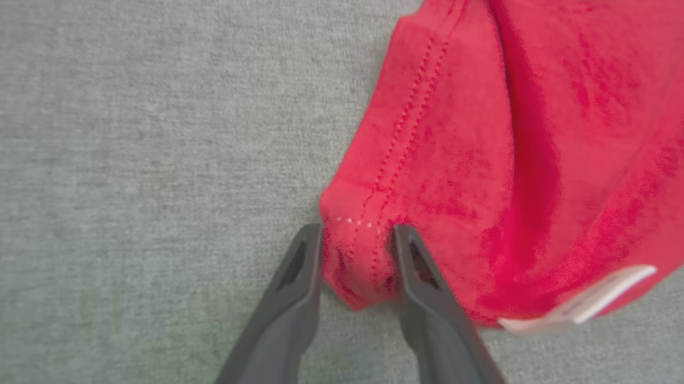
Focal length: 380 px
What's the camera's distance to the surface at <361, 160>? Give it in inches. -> 4.7 in.
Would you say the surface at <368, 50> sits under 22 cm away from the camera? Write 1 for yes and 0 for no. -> 1
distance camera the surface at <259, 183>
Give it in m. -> 0.115 m.
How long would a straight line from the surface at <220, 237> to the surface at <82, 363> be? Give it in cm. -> 4.4 cm.
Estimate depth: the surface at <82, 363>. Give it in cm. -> 9.4 cm.
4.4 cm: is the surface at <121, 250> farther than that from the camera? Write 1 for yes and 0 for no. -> 1
